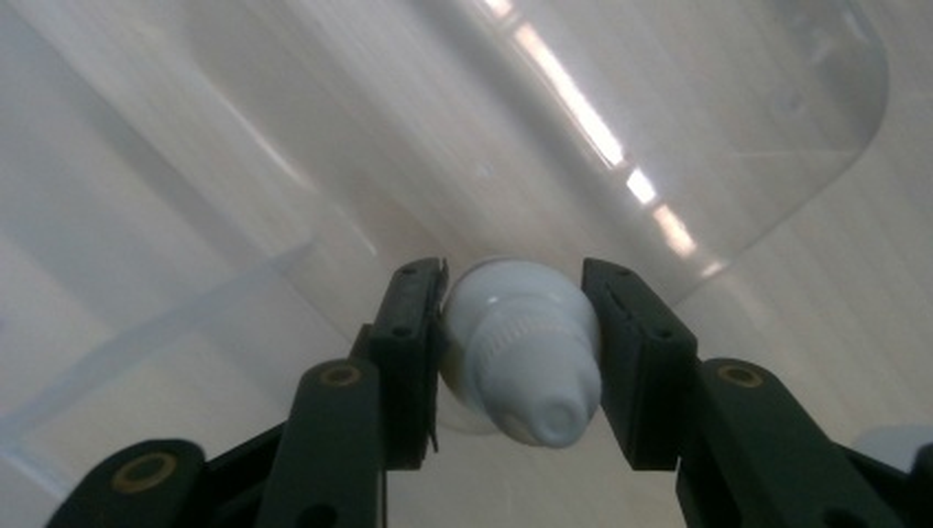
### Does the width of the small white bottle exceed 0.04m? Return a boolean.
false

### Work out how far the small white bottle is from the camera's viewpoint. Tell me briefly.
0.072m or so.

